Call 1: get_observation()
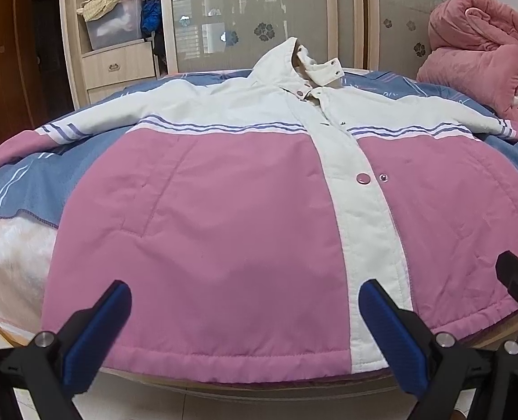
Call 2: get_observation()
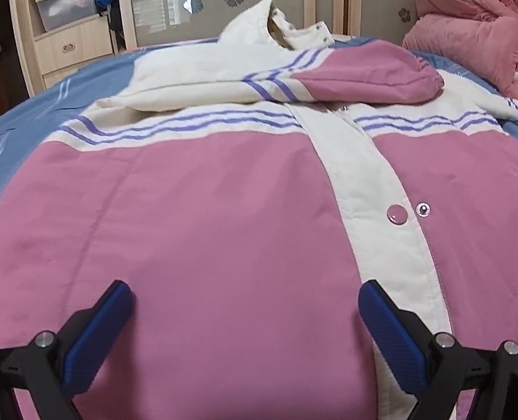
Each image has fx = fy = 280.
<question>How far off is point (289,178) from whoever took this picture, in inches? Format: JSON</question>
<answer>{"value_in": 6.6}</answer>
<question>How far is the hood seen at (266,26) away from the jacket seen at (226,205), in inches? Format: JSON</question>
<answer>{"value_in": 19.5}</answer>
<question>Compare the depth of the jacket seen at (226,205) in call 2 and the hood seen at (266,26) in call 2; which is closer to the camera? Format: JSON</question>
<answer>{"value": "jacket"}</answer>
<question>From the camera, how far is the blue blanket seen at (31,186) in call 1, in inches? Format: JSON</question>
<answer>{"value_in": 10.0}</answer>
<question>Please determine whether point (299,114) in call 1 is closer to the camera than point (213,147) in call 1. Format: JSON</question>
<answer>{"value": false}</answer>
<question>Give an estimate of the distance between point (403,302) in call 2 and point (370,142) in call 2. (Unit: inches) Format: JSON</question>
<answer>{"value_in": 5.6}</answer>
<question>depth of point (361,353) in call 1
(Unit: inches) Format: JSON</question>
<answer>{"value_in": 6.7}</answer>
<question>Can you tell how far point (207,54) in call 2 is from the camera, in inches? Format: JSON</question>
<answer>{"value_in": 13.0}</answer>
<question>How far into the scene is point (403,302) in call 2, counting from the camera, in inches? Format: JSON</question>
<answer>{"value_in": 5.3}</answer>
